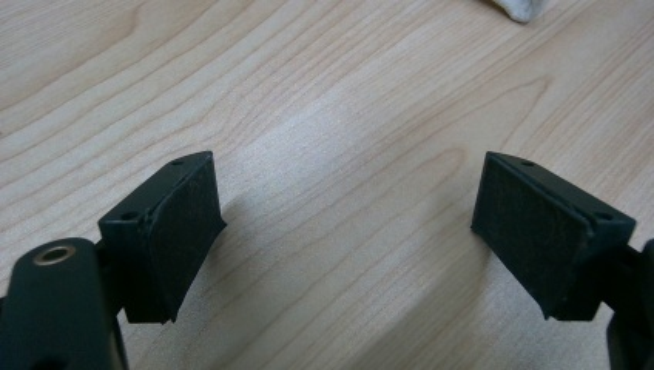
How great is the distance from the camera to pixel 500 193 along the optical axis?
8.0 cm

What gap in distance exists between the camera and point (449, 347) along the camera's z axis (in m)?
0.088

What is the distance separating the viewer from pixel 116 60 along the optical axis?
4.98 inches

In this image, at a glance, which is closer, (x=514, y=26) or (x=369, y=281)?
(x=369, y=281)

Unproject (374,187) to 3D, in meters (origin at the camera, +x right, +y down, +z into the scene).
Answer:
(0.016, 0.001, 0.107)

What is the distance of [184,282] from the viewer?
0.220 ft

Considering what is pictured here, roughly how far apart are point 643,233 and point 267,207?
0.378ft

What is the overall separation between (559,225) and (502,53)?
0.312ft

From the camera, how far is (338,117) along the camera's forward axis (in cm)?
11.8

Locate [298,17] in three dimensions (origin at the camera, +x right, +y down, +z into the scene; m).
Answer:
(-0.011, -0.069, 0.137)

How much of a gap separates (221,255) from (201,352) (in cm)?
2.6

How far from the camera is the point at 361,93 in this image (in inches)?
4.81

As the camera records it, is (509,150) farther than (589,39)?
No

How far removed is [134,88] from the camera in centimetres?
12.1

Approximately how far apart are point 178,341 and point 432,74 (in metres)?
0.122

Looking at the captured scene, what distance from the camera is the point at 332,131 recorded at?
115 millimetres

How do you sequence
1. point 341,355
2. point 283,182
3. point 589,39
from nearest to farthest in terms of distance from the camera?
point 341,355 < point 283,182 < point 589,39

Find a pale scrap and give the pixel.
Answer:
(519,6)
